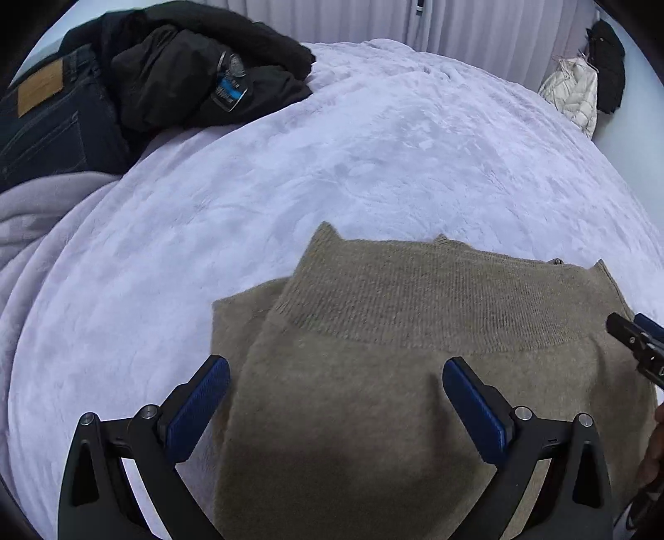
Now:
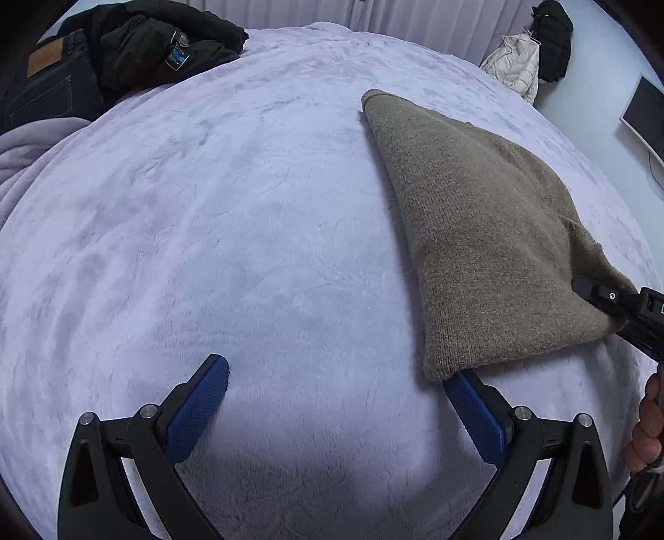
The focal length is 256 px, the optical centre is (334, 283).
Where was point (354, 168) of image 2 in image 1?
hidden
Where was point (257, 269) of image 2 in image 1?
out of view
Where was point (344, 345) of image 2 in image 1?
out of view
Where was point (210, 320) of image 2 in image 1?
out of view
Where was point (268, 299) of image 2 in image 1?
out of view
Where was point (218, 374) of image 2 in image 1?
on the gripper
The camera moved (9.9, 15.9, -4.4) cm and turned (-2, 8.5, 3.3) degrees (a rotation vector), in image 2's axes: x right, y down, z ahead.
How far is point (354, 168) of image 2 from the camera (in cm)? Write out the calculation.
In image 1: hidden, so can't triangulate
Depth by eye ≈ 17.6 cm
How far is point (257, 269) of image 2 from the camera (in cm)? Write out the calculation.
In image 1: out of view, so can't triangulate
Depth by eye ≈ 12.7 cm
